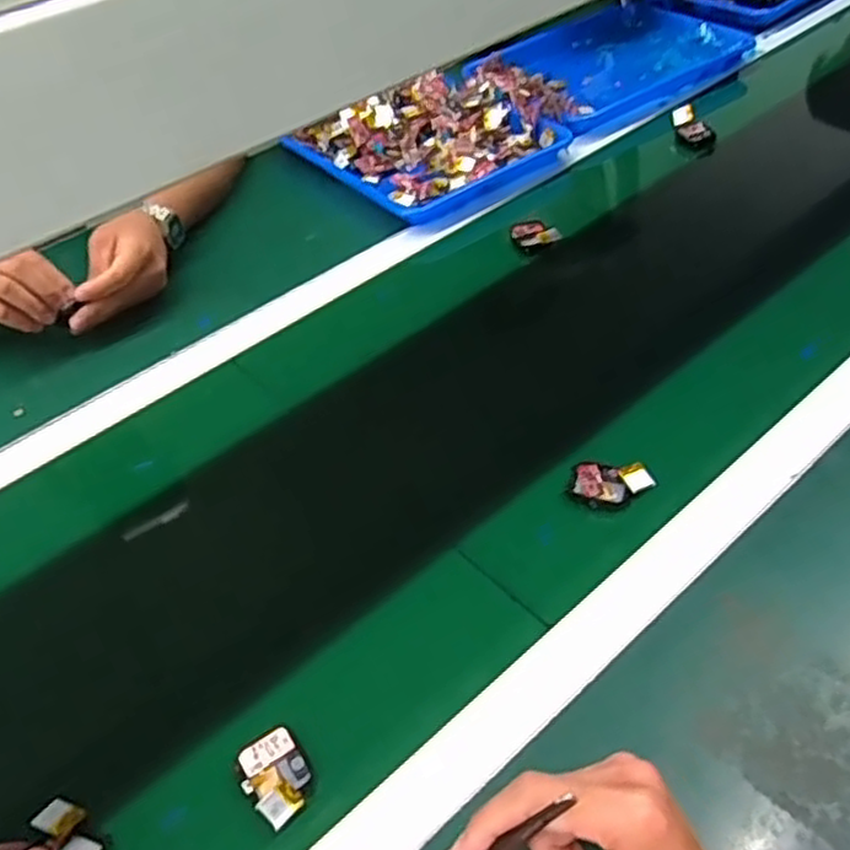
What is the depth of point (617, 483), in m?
0.57
